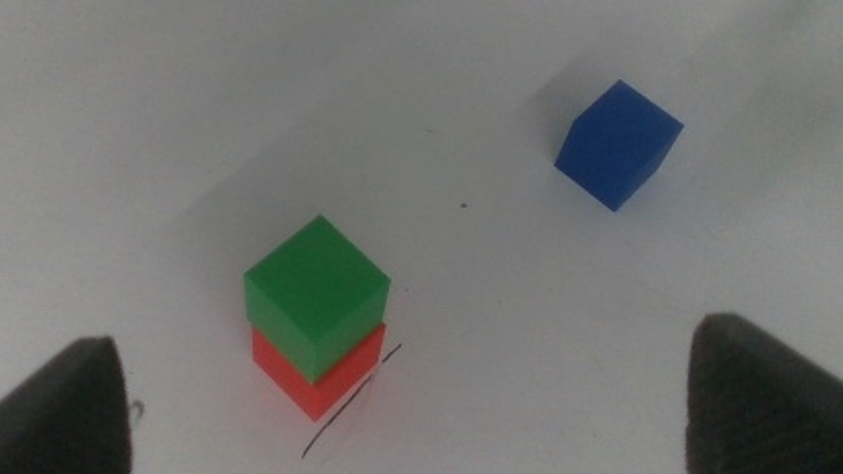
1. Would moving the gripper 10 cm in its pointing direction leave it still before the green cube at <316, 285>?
yes
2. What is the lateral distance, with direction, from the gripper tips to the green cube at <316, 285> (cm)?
left: 3.5 cm
